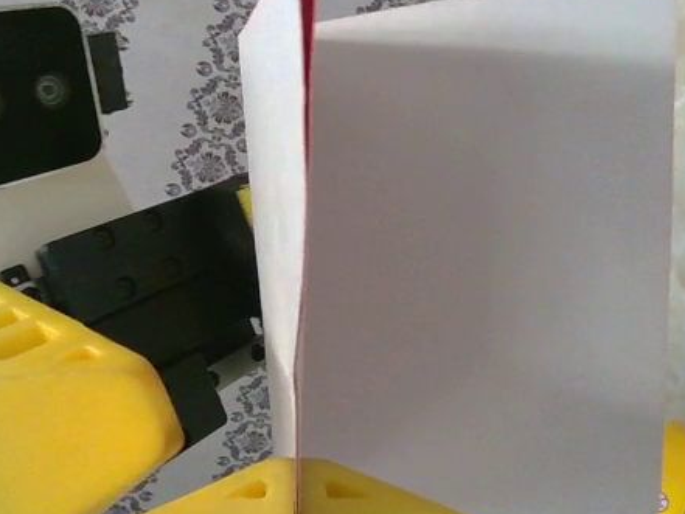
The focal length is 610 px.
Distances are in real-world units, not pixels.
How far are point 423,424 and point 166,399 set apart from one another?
57 mm

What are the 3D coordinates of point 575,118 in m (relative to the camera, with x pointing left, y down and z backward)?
(-0.043, -0.026, -0.118)

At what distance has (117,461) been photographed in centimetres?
9.0

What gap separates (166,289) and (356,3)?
49.0cm

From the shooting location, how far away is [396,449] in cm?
12.9

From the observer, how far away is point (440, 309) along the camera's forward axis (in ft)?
0.413

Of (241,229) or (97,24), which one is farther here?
(97,24)

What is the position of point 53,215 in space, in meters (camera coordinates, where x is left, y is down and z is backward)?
(0.082, -0.012, -0.167)

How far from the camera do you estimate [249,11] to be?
56.2cm

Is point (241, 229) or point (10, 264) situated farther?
point (241, 229)

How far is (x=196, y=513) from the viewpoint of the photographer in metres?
0.072

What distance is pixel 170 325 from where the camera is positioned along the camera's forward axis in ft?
0.578

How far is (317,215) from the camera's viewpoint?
0.125 m

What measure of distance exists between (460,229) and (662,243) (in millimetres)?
37

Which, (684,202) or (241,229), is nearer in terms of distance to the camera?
(241,229)

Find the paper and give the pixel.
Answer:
(299,477)

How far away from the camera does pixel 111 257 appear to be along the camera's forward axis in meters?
0.165

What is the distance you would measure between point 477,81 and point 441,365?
0.186 feet
